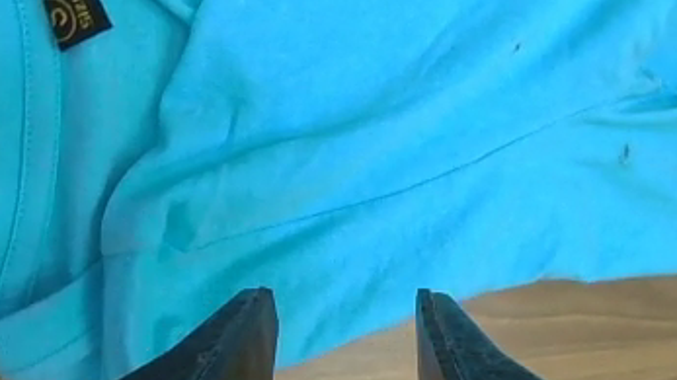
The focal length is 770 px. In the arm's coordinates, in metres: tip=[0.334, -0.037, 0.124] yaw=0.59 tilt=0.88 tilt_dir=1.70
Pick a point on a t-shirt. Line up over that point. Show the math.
T-shirt: at (354, 26)
Going straight down, the gripper lands at: (201, 238)
Offset right in the image ≈ 0.054 m
Offset up in the image ≈ 0.067 m
Image right, in the arm's axes = (cos(yaw), sin(yaw)) = (cos(0.59), sin(0.59)) = (0.831, 0.556)
Image up, in the arm's axes = (-sin(yaw), cos(yaw)) = (-0.556, 0.831)
Move = offset right × image right + offset up × image up = 0.054 × (0.831, 0.556) + 0.067 × (-0.556, 0.831) = (0.008, 0.086) m
Target = tip + move = (0.334, -0.037) + (0.008, 0.086) = (0.342, 0.049) m
Length of the move = √(0.008² + 0.086²) = 0.086 m
Already lined up (within 0.02 m)? 0.086 ≥ 0.02, so no
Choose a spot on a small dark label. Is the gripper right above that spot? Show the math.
Small dark label: at (71, 4)
Going straight down, the gripper lands at: (201, 238)
Offset right in the image ≈ -0.033 m
Offset up in the image ≈ 0.069 m
Image right, in the arm's axes = (cos(yaw), sin(yaw)) = (cos(0.59), sin(0.59)) = (0.831, 0.556)
Image up, in the arm's axes = (-sin(yaw), cos(yaw)) = (-0.556, 0.831)
Move = offset right × image right + offset up × image up = -0.033 × (0.831, 0.556) + 0.069 × (-0.556, 0.831) = (-0.066, 0.039) m
Target = tip + move = (0.334, -0.037) + (-0.066, 0.039) = (0.268, 0.002) m
Length of the move = √((-0.066)² + 0.039²) = 0.077 m
Lined up (within 0.02 m)? 0.077 ≥ 0.02, so no
